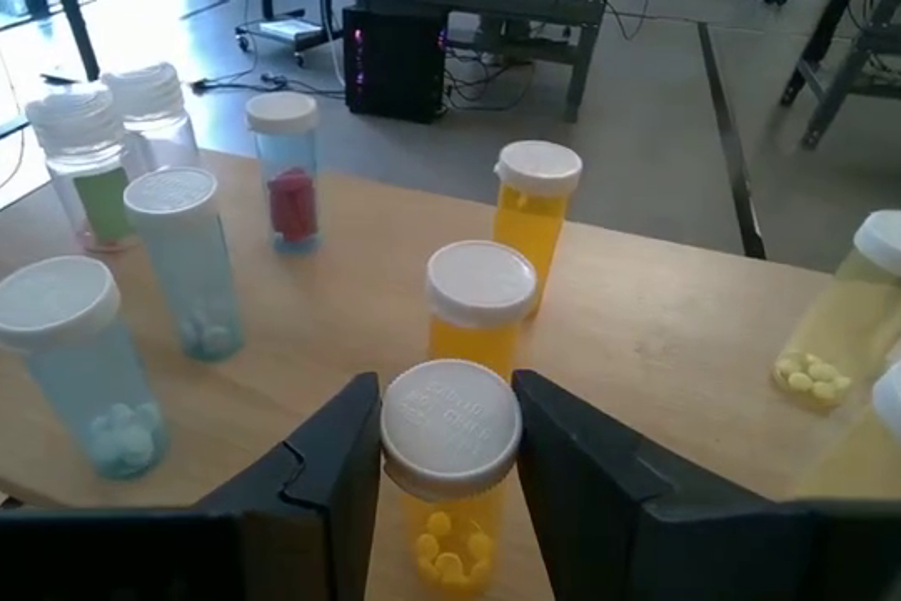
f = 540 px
[request] check: width of the cap at pixel column 541, row 167 < 5 centimeters?
[reply] yep
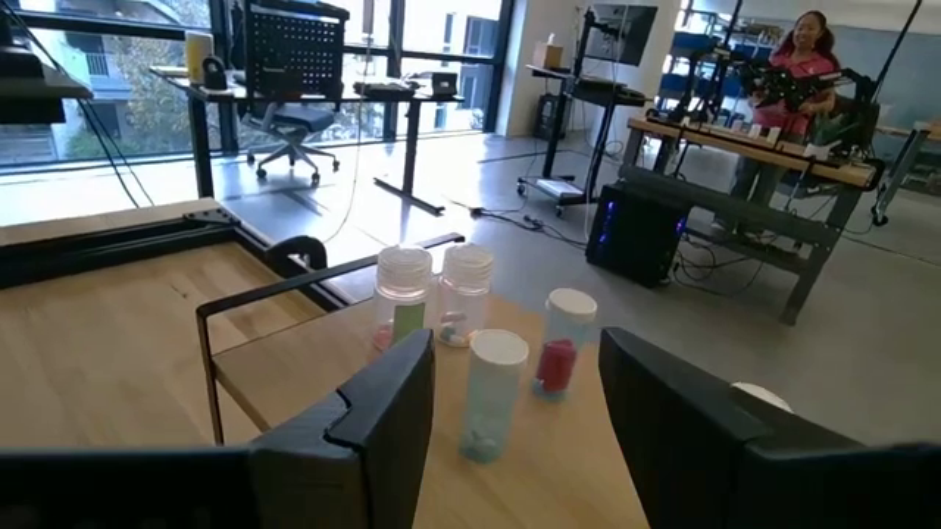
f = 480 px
[request] check: width of the bottle at pixel column 462, row 284 < 1.6 centimeters?
[reply] nope
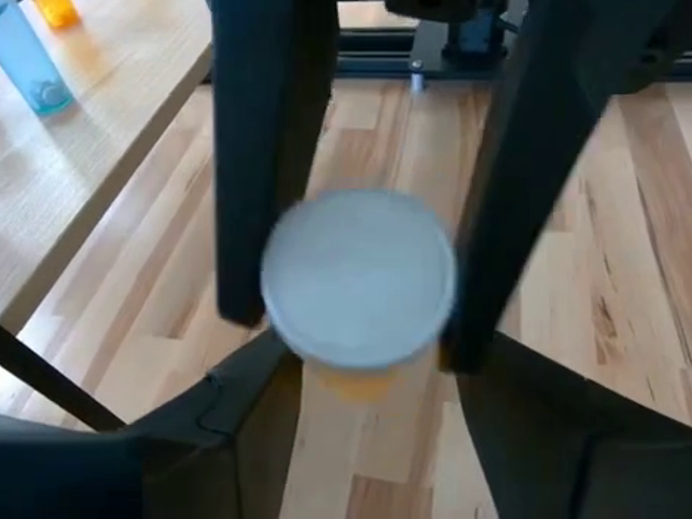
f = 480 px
[request] check: width of the white cap at pixel column 359, row 260 < 4 centimeters?
[reply] yep
